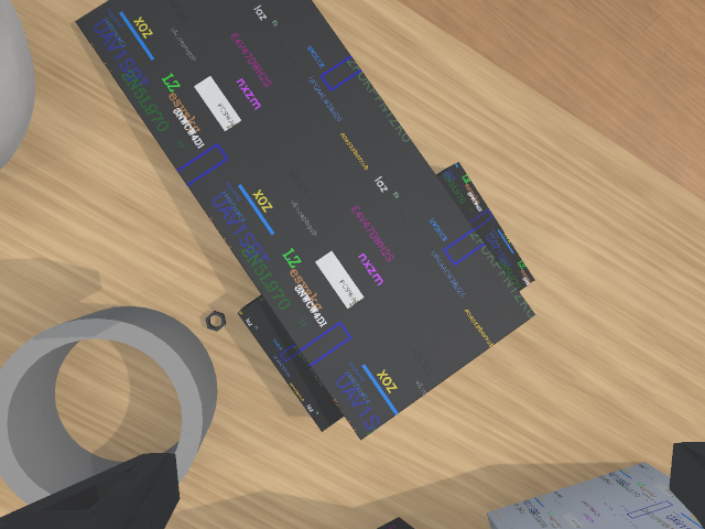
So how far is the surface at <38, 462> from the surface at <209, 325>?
10 centimeters
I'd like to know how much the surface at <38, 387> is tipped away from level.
90 deg
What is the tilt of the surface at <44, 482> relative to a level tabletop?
89 deg
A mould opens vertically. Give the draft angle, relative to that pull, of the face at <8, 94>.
11 deg
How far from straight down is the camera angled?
7 deg
